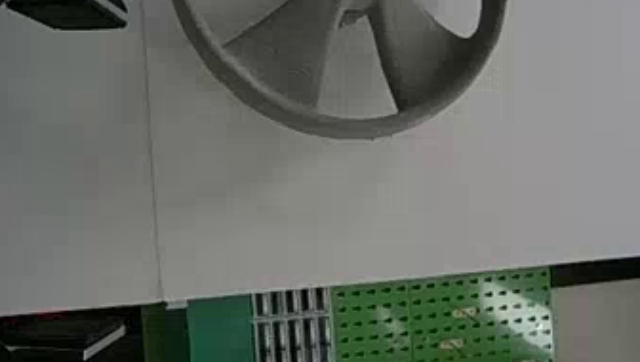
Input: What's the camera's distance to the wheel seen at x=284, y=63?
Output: 32.6 centimeters.
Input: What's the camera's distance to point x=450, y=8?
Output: 43.6 centimeters.
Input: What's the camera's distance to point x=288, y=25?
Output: 32.2 centimeters.
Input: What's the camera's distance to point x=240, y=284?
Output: 42.5 centimeters.
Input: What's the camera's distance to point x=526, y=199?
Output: 45.2 centimeters.
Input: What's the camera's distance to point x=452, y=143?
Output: 44.2 centimeters.
